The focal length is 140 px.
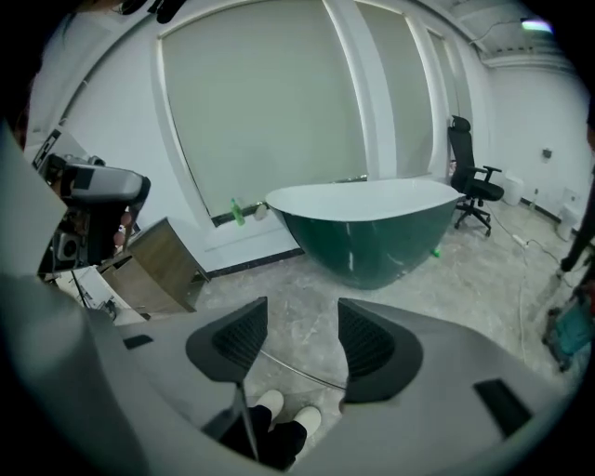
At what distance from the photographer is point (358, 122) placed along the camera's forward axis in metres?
1.004

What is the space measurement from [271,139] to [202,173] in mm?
662

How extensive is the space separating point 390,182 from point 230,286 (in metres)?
1.703

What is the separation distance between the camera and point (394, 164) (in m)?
1.067

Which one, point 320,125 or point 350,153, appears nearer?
point 320,125

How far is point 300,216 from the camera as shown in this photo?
479mm

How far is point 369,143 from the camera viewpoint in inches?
41.81

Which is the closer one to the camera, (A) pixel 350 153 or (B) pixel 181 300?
(B) pixel 181 300

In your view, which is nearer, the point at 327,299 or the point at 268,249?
the point at 327,299

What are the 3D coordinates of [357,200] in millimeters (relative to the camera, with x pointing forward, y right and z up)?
(1056, 481, 269)

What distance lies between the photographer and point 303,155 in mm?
1106

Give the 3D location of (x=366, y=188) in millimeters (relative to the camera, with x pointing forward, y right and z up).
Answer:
(1050, 568, 374)

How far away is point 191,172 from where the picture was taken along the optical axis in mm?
1002

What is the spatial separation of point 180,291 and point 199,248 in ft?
1.394

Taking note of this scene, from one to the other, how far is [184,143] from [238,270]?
1289 mm

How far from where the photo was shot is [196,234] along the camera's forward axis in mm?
1097

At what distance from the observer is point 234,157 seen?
40.22 inches
